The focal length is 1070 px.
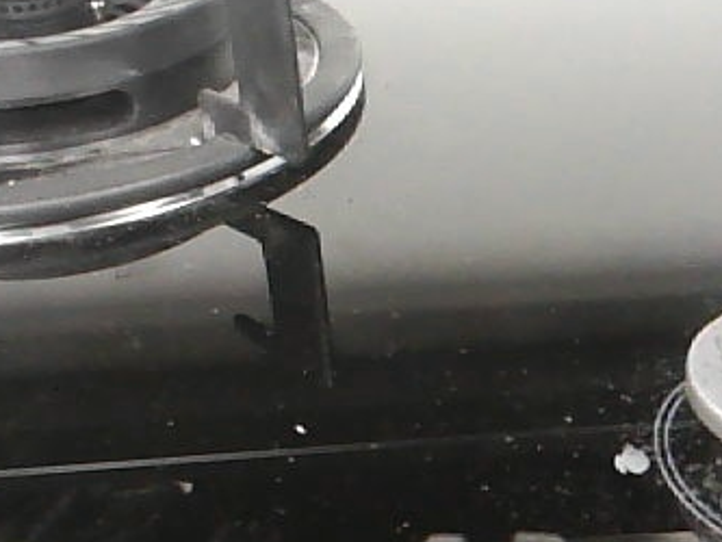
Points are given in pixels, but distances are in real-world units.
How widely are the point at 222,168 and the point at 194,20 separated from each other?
50mm

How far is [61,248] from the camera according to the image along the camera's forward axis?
262mm

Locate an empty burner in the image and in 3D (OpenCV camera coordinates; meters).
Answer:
(40, 16), at (-0.087, -0.069, 0.311)

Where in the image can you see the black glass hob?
[623, 159]

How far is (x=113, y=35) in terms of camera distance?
0.28 m

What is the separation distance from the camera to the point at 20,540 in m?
0.19

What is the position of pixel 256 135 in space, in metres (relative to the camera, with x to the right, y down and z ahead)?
(-0.025, -0.034, 0.273)

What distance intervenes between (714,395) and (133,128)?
17.5cm

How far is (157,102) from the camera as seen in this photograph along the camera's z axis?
29.5cm

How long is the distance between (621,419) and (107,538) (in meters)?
0.09

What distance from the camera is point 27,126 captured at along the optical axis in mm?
287

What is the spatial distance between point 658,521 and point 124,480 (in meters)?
0.09

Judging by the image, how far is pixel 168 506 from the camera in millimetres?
190

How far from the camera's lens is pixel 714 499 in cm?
17.2

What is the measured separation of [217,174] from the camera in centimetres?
27.2

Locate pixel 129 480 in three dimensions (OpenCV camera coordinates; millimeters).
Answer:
(-41, 37, 196)
